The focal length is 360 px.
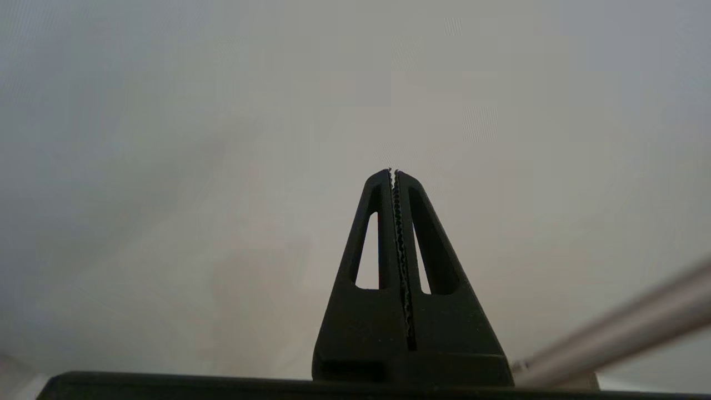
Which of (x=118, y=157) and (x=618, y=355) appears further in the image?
(x=618, y=355)

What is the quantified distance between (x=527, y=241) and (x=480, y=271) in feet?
0.19

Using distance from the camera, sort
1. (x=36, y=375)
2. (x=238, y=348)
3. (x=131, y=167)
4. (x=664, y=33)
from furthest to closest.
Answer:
1. (x=36, y=375)
2. (x=238, y=348)
3. (x=131, y=167)
4. (x=664, y=33)

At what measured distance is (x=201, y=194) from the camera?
12.09 inches

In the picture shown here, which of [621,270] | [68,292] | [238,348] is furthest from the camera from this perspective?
[238,348]

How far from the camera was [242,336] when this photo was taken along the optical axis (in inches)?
21.17

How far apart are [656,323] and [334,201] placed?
42.0 cm

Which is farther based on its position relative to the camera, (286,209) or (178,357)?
(178,357)

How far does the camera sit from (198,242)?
13.90 inches

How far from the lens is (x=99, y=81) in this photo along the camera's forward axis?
0.26 meters

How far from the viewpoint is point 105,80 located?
10.04 inches

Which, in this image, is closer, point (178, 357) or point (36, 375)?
point (178, 357)

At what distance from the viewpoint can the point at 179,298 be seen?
44.9 cm

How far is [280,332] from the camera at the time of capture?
51.7 cm

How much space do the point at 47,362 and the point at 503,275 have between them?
849 mm

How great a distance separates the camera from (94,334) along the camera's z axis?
0.57 meters

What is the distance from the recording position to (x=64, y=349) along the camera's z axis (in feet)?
2.06

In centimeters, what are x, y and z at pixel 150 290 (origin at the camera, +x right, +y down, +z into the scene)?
(-25.3, 10.9, 44.0)

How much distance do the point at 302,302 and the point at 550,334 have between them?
32.8cm

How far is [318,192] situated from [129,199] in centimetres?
16.3

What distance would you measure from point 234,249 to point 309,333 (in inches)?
8.61

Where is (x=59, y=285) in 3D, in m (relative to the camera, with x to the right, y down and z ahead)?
(-0.368, 0.103, 0.441)

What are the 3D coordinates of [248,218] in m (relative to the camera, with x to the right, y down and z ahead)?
(-0.097, 0.014, 0.325)
